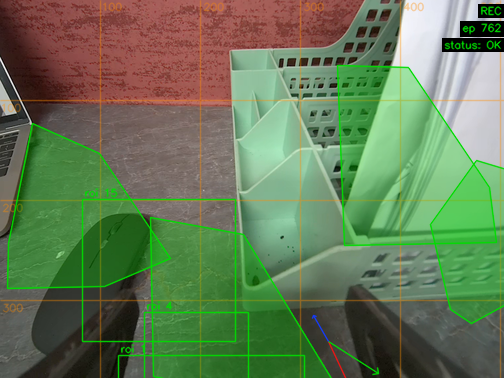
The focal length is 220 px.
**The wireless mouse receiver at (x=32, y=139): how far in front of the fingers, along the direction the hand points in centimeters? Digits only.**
26.6

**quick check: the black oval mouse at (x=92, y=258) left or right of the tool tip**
left

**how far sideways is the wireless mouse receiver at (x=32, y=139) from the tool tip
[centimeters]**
left: 32.3

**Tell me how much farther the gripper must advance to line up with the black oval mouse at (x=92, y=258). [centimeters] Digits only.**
8.3

